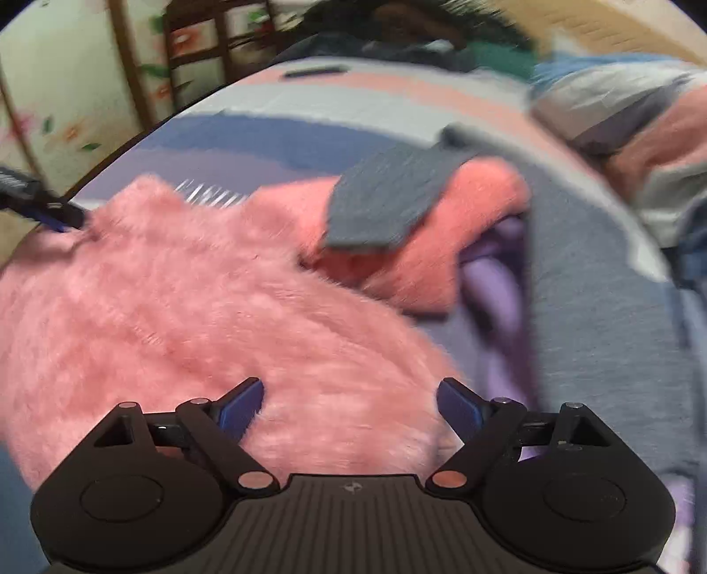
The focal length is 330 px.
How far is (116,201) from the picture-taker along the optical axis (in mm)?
254

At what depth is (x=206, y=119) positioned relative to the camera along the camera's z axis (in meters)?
0.523

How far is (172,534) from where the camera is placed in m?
0.038

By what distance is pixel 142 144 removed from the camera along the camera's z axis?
1.597 feet

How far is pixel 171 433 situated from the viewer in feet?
0.264

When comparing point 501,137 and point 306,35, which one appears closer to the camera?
point 501,137

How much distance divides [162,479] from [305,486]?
0.029m

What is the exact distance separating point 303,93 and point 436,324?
0.600 m

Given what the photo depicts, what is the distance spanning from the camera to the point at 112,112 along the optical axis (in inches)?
43.88

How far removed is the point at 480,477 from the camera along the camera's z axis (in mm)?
58

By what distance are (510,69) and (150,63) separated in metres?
1.706

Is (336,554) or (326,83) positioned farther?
(326,83)

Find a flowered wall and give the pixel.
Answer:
[66,110]

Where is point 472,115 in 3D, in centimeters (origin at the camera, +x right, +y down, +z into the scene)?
(23.2, -37.6, 52.5)

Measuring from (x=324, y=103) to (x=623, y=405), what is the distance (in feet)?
2.086

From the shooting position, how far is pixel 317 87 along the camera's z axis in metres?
0.605

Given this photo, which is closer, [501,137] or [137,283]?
[137,283]

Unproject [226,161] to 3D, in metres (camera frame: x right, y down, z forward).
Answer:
(-0.177, -0.208, 0.405)
